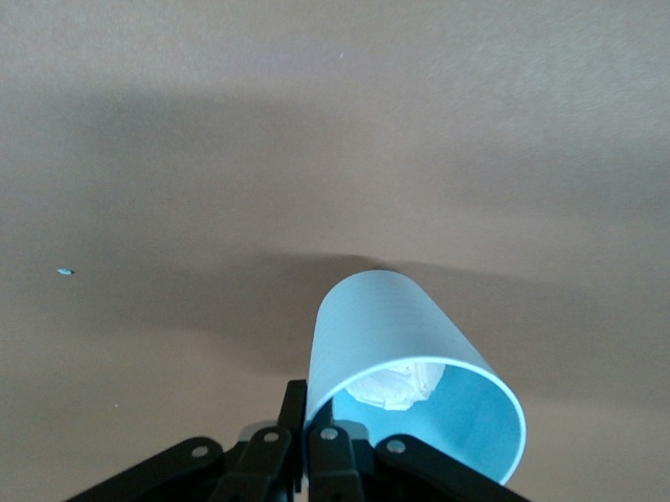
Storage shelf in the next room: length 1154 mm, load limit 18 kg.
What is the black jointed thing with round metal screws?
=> A gripper
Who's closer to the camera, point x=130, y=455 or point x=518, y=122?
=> point x=518, y=122
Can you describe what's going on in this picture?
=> A black gripper is at the rim of a light blue cup, which is tilted so its open end faces the camera. Something white and crumpled is inside the cup. Behind it is a plain brownish-grey surface with soft shadows and a tiny blue speck on the left.
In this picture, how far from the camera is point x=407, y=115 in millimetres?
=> 188 millimetres
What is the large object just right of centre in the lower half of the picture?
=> A light blue cup
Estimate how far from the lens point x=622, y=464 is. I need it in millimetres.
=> 259 millimetres
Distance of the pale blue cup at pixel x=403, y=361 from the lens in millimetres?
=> 117 millimetres
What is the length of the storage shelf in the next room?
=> 1154 mm
